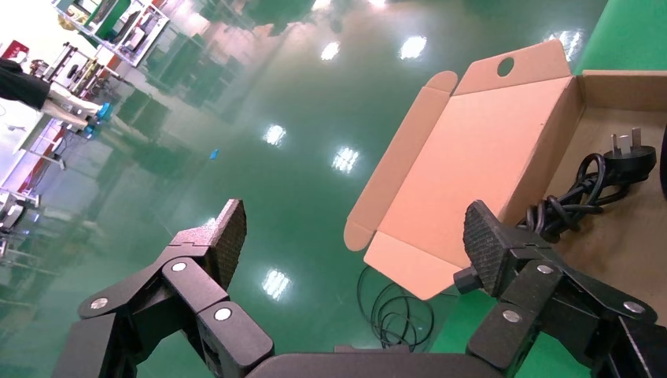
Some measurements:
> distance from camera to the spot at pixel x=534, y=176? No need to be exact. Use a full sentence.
The z-distance from the camera to the spot at pixel x=534, y=176 is 35 cm.
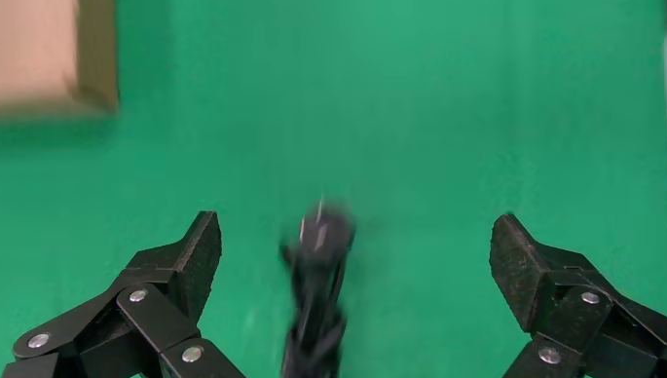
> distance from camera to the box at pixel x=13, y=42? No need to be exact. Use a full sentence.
The z-distance from the camera to the box at pixel x=13, y=42 is 31 cm.
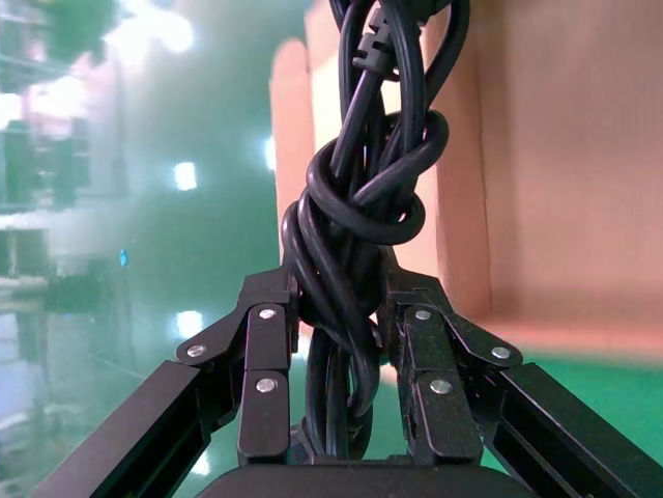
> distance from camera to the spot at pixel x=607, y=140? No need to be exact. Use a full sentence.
The z-distance from the camera to the spot at pixel x=607, y=140 is 28 cm.
